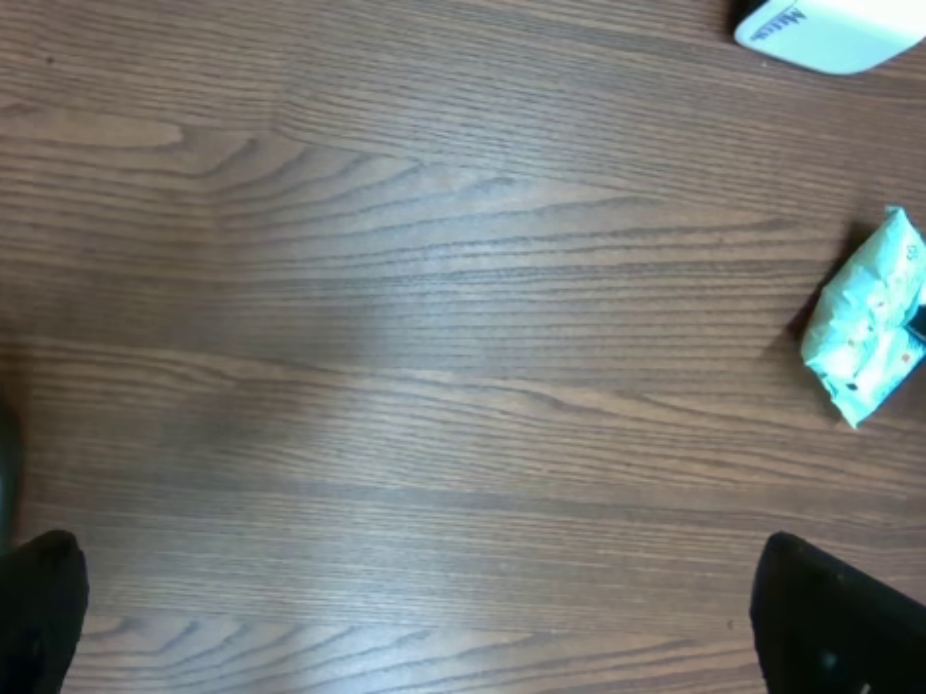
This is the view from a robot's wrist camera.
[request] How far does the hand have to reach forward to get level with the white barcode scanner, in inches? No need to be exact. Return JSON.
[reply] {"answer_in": 12}
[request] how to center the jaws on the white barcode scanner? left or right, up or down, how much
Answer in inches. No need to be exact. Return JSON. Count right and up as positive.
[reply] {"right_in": 9, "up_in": 3}
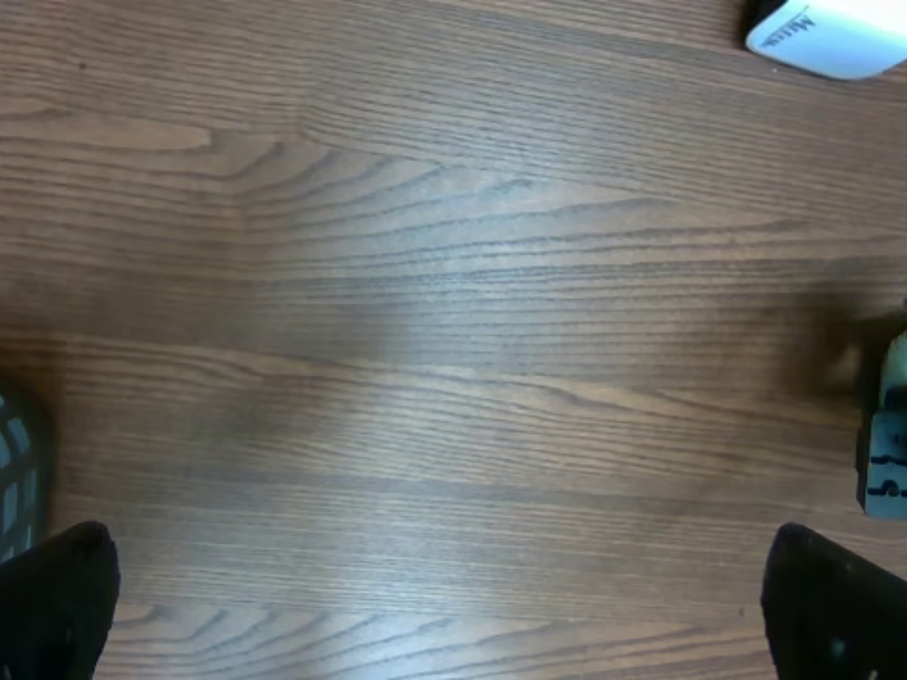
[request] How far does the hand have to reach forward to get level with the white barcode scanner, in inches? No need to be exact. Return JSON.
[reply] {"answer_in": 12}
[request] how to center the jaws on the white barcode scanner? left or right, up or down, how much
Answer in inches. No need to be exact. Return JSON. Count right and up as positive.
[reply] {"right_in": 9, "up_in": 3}
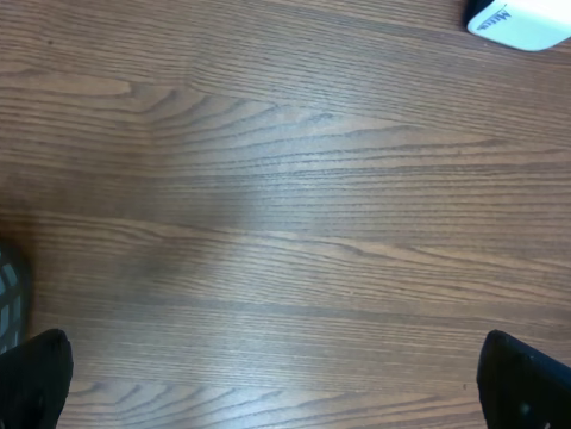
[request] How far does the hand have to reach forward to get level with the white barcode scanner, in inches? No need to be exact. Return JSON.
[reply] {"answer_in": 12}
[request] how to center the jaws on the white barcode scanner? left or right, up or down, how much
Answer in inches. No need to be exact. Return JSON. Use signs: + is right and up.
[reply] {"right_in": 9, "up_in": 3}
